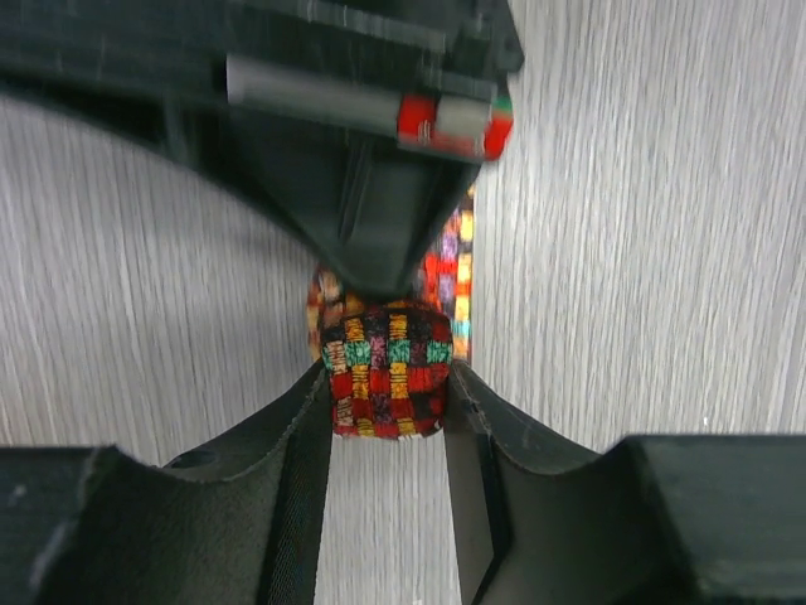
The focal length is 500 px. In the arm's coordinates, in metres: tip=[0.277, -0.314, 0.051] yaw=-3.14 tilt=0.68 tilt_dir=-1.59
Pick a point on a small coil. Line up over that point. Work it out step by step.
Small coil: pixel (384, 371)
Going straight down, the gripper lands at: (393, 365)
Offset right in the picture ~ -0.002 m
Offset up in the picture ~ 0.004 m
Picture right, in the arm's axes = (cos(yaw), sin(yaw)) = (cos(-3.14), sin(-3.14)) = (-1.000, -0.002)
Picture up, in the arm's axes = (-sin(yaw), cos(yaw)) = (0.002, -1.000)
Move = offset right * picture right + offset up * picture up = -0.002 * (-1.000, -0.002) + 0.004 * (0.002, -1.000) = (0.002, -0.004) m
Goal = tip + move = (0.277, -0.314) + (0.002, -0.004) = (0.279, -0.318) m
Distance to move = sqrt(0.002**2 + (-0.004)**2) = 0.004 m
Lined up to begin with (within 0.02 m)? 0.004 < 0.02, so yes
